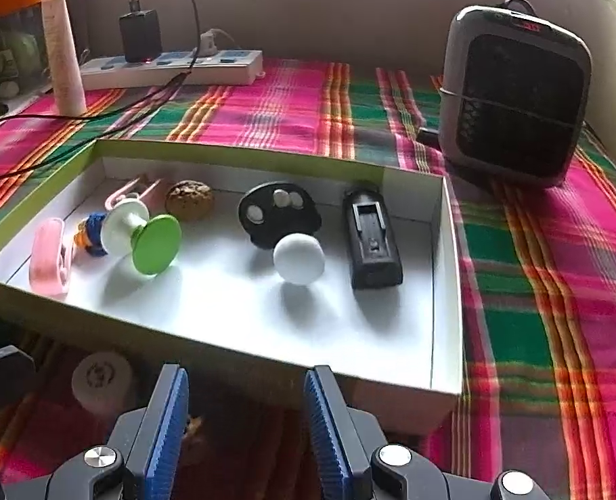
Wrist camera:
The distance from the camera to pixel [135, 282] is 8.2 in.
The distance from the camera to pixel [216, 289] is 8.2 in.
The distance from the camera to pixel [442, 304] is 7.5 in.
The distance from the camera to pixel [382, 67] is 23.1 in.
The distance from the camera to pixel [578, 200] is 12.2 in.
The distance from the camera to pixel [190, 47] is 23.7 in.
